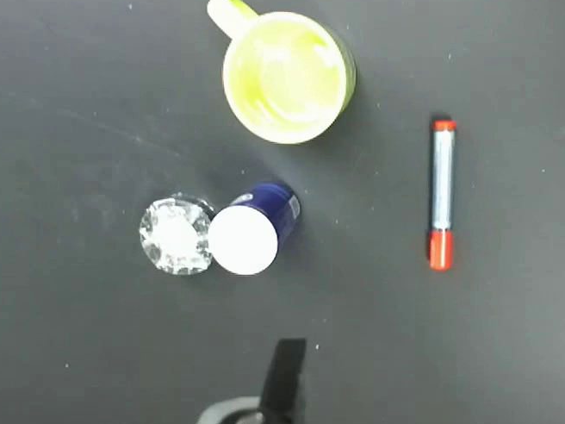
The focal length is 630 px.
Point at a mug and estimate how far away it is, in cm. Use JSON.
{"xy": [288, 67], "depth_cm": 51.8}
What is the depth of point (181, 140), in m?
0.554
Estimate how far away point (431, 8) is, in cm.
50.4
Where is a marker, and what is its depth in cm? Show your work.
Position in the image: (442, 126)
Edge pixels: (440, 270), (443, 120)
Apparent size = sqrt((443 - 440)**2 + (270 - 120)**2) = 150 px
Real size ~ 13.0 cm
Distance = focal length * real size / apparent size = 630 * 13.0 / 150 = 54.6 cm
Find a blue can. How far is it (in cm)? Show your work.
Position in the image: (254, 222)
Edge pixels: (225, 207), (282, 243)
Apparent size = sqrt((282 - 225)**2 + (243 - 207)**2) = 67 px
Real size ~ 4.9 cm
Distance = focal length * real size / apparent size = 630 * 4.9 / 67 = 46.1 cm
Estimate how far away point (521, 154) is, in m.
0.539
